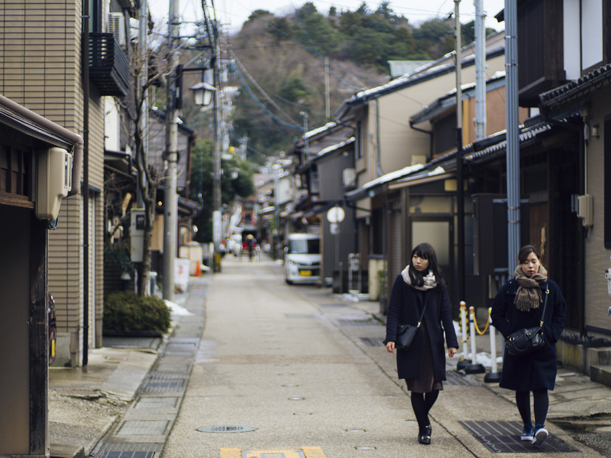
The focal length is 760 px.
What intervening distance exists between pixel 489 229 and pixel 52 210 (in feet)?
23.5

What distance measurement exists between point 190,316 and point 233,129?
4619cm

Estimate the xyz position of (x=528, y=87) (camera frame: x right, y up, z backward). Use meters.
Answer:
(3.85, 2.44, -13.05)

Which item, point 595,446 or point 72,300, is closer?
point 595,446

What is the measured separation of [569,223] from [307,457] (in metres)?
7.85

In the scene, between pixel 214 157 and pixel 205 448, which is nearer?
pixel 205 448

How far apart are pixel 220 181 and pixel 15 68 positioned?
3792 cm

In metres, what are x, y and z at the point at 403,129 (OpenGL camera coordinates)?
(3.41, 3.48, -26.40)

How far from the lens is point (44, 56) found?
10.6 metres

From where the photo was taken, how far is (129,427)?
792 cm

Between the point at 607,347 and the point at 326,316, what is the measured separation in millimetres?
10819

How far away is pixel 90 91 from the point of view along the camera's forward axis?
1196cm

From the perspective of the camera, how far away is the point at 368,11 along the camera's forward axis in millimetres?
20155

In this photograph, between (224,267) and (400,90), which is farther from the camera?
(224,267)

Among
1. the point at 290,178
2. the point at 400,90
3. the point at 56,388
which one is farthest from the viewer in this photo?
the point at 290,178

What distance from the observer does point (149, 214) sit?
52.5 ft

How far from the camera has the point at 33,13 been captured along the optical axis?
10.5m

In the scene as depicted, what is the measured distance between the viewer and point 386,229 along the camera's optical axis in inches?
797

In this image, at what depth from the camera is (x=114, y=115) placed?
55.7 feet

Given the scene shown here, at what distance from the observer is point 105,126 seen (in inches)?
606

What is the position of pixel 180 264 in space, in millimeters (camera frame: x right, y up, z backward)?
(-4510, -1285, -27408)

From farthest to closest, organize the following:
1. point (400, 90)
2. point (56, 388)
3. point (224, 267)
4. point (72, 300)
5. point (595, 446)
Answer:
point (224, 267)
point (400, 90)
point (72, 300)
point (56, 388)
point (595, 446)

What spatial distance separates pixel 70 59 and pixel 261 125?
174ft
